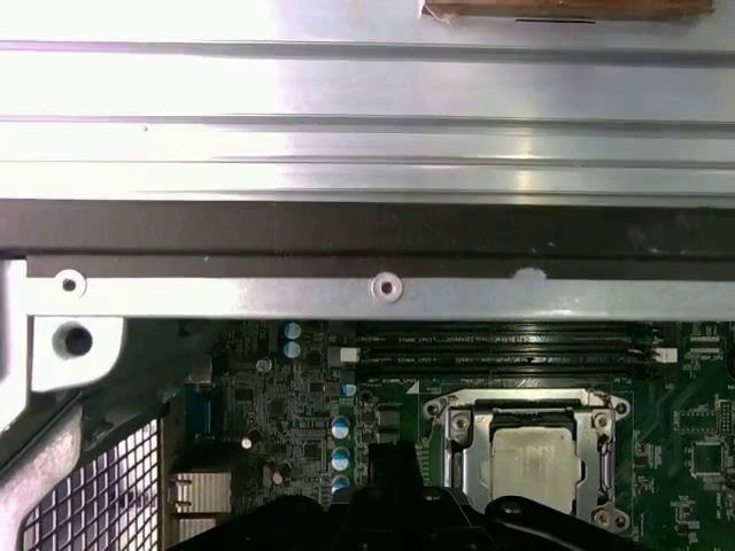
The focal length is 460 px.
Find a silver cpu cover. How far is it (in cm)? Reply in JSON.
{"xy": [536, 444], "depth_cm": 21.4}
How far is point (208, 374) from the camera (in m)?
0.194
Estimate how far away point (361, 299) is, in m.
0.072
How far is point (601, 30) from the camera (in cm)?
25.0
